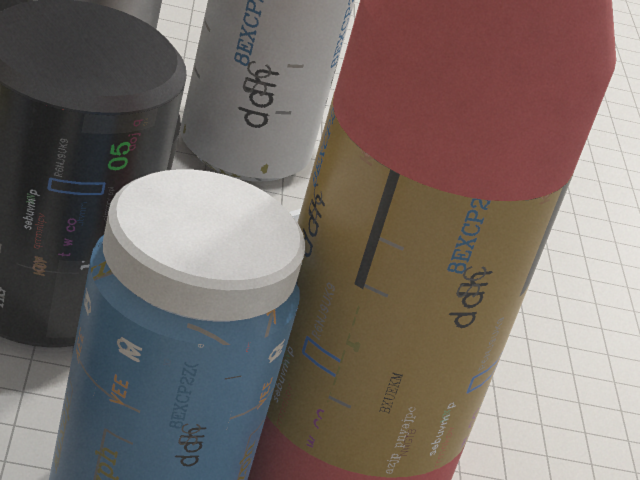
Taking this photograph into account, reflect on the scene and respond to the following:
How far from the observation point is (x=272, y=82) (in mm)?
648

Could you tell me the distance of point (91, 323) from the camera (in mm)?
443

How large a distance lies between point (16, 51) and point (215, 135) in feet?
0.557

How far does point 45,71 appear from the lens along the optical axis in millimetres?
503

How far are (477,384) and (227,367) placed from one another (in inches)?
3.51

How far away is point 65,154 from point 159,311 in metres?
0.101

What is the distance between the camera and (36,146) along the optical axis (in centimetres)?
50.5

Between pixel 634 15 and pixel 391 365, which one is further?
pixel 634 15

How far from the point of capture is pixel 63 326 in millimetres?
550

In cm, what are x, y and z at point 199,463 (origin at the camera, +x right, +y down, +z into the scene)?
(-3.6, 6.8, 45.5)

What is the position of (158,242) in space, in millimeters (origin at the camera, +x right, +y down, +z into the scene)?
(-46, 1, 427)

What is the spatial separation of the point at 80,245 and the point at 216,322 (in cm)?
11.7

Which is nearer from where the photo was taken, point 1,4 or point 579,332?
point 579,332

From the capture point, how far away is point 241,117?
65.9 cm

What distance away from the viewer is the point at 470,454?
56.7 cm

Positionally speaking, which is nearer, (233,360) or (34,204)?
(233,360)

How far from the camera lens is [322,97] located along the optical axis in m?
0.670
